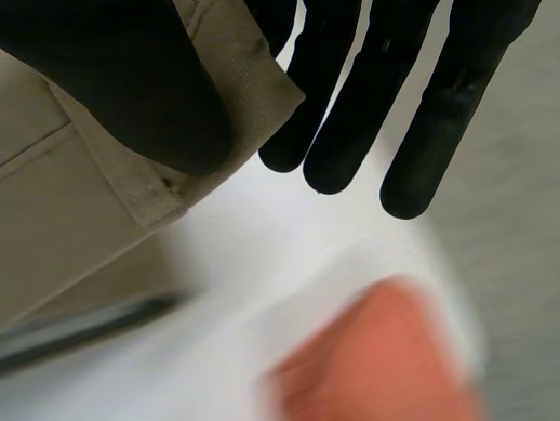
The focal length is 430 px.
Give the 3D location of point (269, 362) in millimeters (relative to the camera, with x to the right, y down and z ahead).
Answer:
(-8, 112, 317)

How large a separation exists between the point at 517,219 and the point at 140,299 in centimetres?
52.3

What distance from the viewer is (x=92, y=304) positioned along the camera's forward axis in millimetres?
237

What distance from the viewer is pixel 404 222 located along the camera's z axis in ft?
2.095

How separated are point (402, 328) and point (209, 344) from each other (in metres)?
0.182

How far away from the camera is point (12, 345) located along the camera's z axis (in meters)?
0.201

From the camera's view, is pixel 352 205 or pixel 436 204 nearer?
pixel 352 205

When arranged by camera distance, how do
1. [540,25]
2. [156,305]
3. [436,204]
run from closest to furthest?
[156,305], [540,25], [436,204]

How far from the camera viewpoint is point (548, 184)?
0.553 m

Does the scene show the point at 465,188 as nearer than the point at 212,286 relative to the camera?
No

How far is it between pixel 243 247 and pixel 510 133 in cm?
41.7

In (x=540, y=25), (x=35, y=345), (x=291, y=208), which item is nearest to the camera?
(x=35, y=345)

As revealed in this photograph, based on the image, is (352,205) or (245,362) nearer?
(245,362)

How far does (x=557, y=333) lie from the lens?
591 millimetres

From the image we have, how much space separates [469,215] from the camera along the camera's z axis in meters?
0.613

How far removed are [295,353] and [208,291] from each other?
0.301 ft

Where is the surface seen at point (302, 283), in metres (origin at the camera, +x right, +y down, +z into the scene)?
(0.020, 0.065, 0.384)

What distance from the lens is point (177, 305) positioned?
10.91 inches

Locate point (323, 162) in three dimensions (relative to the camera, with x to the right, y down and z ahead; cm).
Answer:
(1.3, -1.4, 12.6)

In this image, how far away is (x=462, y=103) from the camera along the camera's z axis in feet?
0.379

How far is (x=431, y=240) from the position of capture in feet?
2.135

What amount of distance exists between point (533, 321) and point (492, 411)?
172mm
